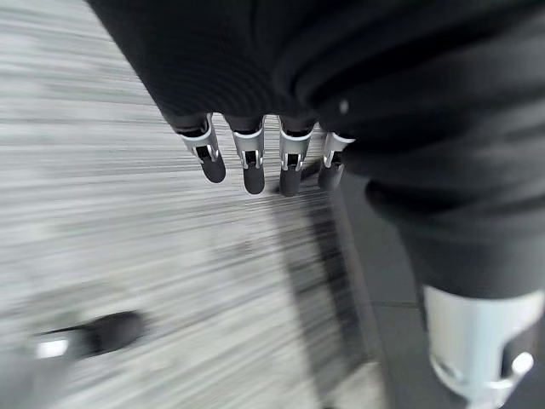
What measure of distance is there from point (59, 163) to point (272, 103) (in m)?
0.608

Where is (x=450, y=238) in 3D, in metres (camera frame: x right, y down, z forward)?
(0.041, 0.004, 0.063)

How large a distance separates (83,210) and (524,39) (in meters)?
0.632

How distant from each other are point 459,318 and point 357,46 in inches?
2.67

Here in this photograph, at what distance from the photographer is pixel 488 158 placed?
51 millimetres

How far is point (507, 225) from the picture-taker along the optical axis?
5.6 centimetres

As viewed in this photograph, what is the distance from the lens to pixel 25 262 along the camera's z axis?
1.490 ft

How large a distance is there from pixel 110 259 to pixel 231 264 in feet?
0.837

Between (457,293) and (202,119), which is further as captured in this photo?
(202,119)

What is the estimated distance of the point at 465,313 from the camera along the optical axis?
0.217 ft

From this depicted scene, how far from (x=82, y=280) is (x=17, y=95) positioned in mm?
373

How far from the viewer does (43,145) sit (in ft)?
1.657

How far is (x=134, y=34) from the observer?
6.1cm

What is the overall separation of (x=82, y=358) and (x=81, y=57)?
60.1 centimetres

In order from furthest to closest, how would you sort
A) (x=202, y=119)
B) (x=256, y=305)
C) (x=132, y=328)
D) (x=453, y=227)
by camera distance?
(x=256, y=305)
(x=132, y=328)
(x=202, y=119)
(x=453, y=227)

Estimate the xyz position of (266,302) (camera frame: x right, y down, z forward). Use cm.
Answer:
(-3.2, 21.5, 70.0)

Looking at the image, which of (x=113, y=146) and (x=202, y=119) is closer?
(x=202, y=119)

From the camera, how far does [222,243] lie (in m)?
0.660

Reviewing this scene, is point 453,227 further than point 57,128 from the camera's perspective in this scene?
No

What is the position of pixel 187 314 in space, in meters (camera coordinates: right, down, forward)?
(-0.198, 0.207, 0.585)

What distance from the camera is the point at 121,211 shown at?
0.551 m

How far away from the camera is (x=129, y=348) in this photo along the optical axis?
516mm

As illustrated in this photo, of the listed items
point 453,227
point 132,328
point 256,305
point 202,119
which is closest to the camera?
point 453,227
